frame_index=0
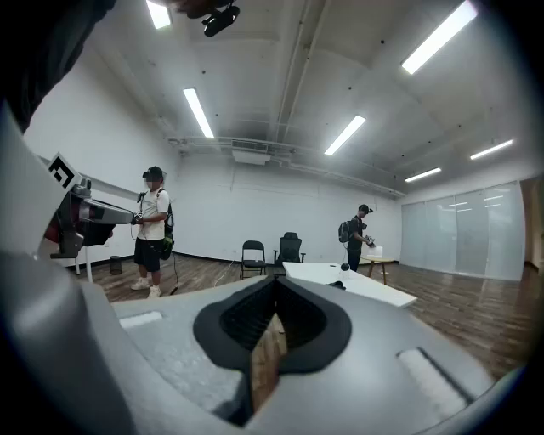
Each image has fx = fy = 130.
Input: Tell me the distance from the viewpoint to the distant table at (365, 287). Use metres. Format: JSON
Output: {"result_m": 0.63}
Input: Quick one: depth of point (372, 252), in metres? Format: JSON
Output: {"result_m": 1.77}
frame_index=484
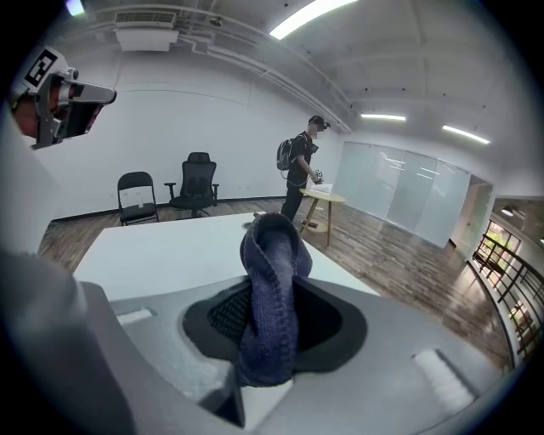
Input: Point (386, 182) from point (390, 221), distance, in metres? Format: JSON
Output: {"result_m": 1.12}
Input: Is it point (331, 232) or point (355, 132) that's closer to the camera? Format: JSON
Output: {"result": "point (331, 232)"}
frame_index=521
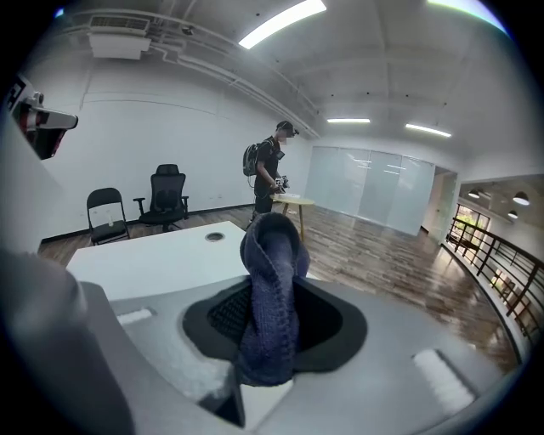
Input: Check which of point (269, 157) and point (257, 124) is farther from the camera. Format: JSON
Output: {"result": "point (257, 124)"}
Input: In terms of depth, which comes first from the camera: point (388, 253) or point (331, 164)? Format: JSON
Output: {"result": "point (388, 253)"}
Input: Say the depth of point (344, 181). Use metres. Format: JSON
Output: {"result_m": 3.70}
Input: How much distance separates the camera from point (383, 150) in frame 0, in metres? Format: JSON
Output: {"result_m": 2.77}
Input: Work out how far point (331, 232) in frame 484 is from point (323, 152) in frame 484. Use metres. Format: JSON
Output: {"result_m": 2.61}
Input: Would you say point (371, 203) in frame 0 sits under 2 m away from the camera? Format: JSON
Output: {"result": false}
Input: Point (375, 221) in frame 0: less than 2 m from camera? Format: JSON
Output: {"result": false}
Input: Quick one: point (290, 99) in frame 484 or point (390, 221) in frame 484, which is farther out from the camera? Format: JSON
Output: {"result": "point (390, 221) in frame 484"}
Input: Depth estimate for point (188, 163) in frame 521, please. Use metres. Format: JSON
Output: {"result_m": 1.92}
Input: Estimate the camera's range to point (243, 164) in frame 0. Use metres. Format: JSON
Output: {"result_m": 3.22}
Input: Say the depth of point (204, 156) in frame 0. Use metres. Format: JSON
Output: {"result_m": 3.11}
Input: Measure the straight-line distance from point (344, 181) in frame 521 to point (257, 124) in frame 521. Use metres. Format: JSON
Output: {"result_m": 2.98}
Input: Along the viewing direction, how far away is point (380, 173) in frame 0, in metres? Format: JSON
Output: {"result_m": 3.58}
